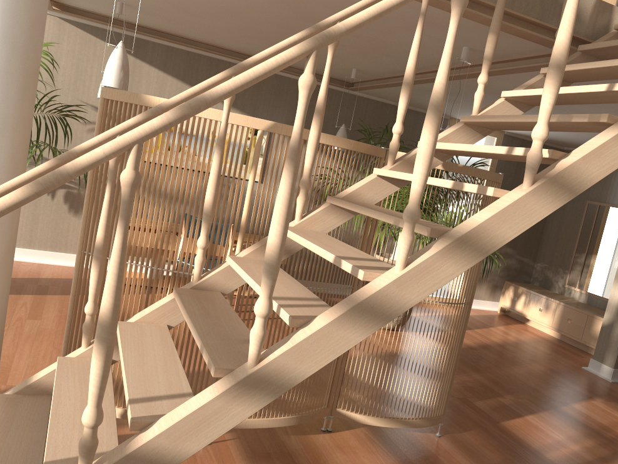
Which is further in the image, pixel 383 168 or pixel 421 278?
pixel 383 168

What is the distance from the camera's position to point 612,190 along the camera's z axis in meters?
6.95

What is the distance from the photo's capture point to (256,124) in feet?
8.45

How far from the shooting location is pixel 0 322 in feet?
8.09

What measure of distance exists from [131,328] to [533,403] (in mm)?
3382

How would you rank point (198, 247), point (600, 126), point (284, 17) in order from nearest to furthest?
1. point (600, 126)
2. point (198, 247)
3. point (284, 17)

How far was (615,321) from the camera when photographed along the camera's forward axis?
5.49 m

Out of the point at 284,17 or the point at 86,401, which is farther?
the point at 284,17

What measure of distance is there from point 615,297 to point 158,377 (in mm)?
5093

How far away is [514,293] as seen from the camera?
743 cm

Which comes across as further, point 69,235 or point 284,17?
point 69,235

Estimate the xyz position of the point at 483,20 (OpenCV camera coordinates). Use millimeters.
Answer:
(924, -1118, 2943)

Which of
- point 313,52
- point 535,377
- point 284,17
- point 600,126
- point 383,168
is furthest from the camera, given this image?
point 535,377

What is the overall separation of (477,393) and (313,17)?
10.1ft

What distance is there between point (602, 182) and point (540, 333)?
2.08 meters

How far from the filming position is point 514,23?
302cm

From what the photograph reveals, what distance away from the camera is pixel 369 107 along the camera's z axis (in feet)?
21.5

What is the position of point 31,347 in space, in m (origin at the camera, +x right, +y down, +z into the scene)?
(-1.77, 0.73, 3.52)

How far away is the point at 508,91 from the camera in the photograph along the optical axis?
9.16 ft

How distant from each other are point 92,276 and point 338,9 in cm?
230

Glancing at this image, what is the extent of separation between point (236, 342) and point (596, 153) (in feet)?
4.56

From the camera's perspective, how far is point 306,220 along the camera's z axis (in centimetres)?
258

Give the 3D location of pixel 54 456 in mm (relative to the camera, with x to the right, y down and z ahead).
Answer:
(-742, 655, 1610)
